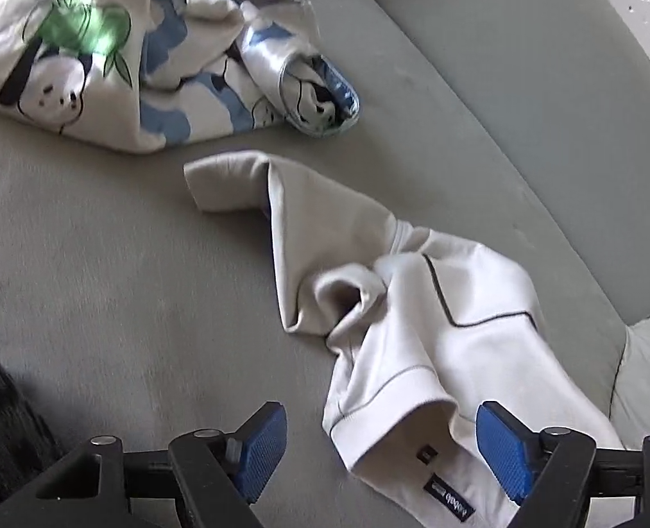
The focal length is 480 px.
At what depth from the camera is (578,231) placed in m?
0.641

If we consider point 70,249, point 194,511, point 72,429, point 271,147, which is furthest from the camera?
point 271,147

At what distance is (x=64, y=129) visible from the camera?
201 mm

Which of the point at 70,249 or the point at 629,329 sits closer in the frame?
the point at 70,249

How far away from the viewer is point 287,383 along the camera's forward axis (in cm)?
23.7

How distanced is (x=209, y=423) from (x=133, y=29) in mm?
188

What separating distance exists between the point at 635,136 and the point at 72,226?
70.7 cm

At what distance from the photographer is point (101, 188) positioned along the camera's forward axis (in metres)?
0.211

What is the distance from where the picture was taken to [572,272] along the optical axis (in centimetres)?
58.2

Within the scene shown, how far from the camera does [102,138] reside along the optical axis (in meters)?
0.213

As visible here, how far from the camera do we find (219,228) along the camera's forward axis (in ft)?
0.830

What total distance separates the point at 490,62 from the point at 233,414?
1.946 feet

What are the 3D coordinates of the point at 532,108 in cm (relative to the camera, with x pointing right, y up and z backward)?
(28.7, 22.7, -60.7)

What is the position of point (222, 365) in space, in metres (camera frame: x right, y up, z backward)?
(-0.048, -0.046, -0.216)

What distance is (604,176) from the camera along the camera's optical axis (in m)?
0.609

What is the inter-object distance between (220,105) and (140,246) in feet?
0.378

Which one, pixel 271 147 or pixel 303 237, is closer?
pixel 303 237
